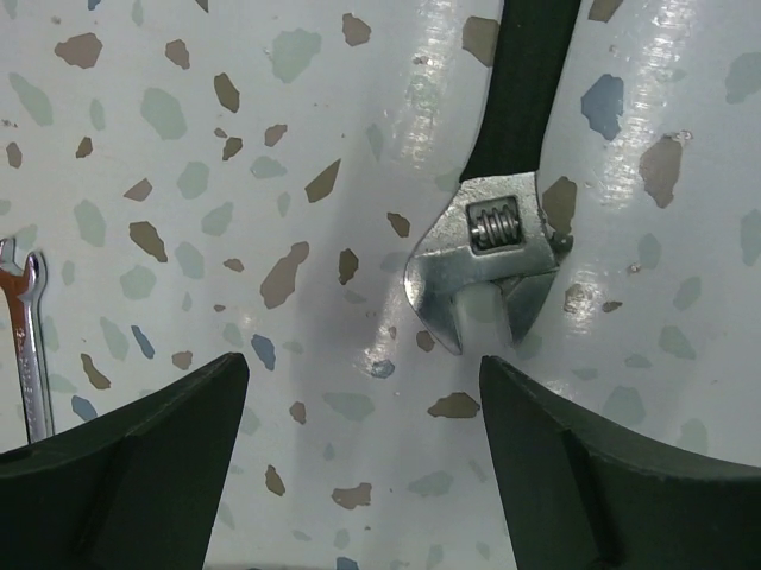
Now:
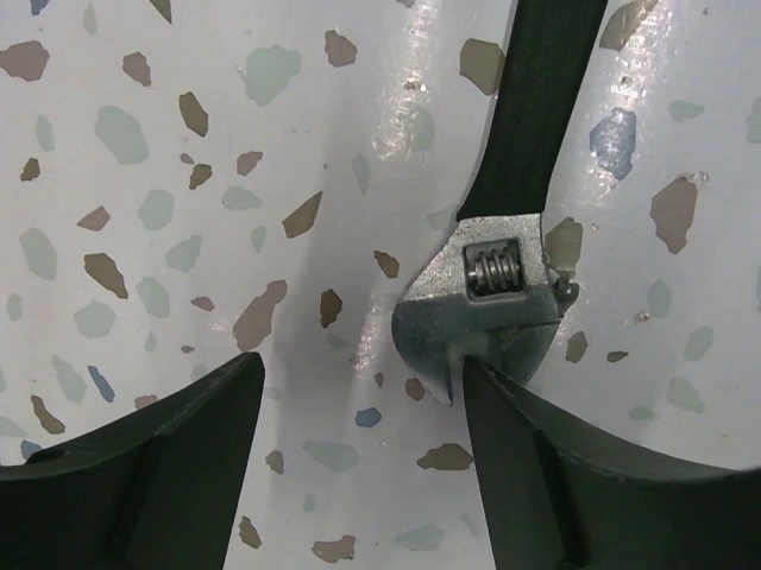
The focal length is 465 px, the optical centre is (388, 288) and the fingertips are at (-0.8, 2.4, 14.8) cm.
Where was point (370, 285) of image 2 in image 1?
[383, 244]
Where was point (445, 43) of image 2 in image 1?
[449, 21]
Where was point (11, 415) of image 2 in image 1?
[63, 372]
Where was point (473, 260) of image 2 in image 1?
[476, 218]
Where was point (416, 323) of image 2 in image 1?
[426, 278]
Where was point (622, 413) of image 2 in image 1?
[619, 361]
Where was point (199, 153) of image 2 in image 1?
[231, 128]
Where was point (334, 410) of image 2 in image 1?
[351, 362]
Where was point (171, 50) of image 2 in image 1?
[208, 36]
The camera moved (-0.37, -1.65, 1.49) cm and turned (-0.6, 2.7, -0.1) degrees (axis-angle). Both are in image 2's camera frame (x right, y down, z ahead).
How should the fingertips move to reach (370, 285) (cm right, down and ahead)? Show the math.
In image 1: (383, 244)
Lens distortion: small
With the camera's turn undone = (383, 244) rotated by (0.6, -2.7, 0.1) degrees = (361, 239)
Shift in y = 239 - 285 = -46 px
Pixels from centre = 239 - 288 = -49 px
Depth = (focal length · move down - pixels from centre · move ahead) / shift = (465 · (-1.65) - (-49) · 1.49) / (-46) = (-767.25 - (-73.01)) / (-46) = -694.24 / (-46) = 15.1 cm
Right of the camera = (x - centre x) · depth / focal length = (370 - 388) · 15.1 / 465 = -0.6 cm
Down from the camera = (y - centre y) · depth / focal length = (285 - 288) · 15.1 / 465 = -0.1 cm
Offset = (right, down, depth) - fingertips = (-0.6, -0.1, 15.1) - (-0.8, 2.4, 14.8) = (0.2, -2.5, 0.3) cm
If I closed now, would that point be between the fingertips? no
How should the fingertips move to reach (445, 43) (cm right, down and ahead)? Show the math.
In image 1: (449, 21)
Lens distortion: small
With the camera's turn undone = (449, 21) rotated by (0.6, -2.7, 0.1) degrees = (428, 16)
Shift in y = 16 - 43 = -27 px
Pixels from centre = 16 - 288 = -272 px
Depth = (focal length · move down - pixels from centre · move ahead) / shift = (465 · (-1.65) - (-272) · 1.49) / (-27) = (-767.25 - (-405.28)) / (-27) = -361.97 / (-27) = 13.4 cm
Right of the camera ≈ 1.7 cm
Down from the camera ≈ -7.2 cm
Offset = (right, down, depth) - fingertips = (1.7, -7.2, 13.4) - (-0.8, 2.4, 14.8) = (2.5, -9.6, -1.4) cm
If I closed now, would that point be between the fingertips? no
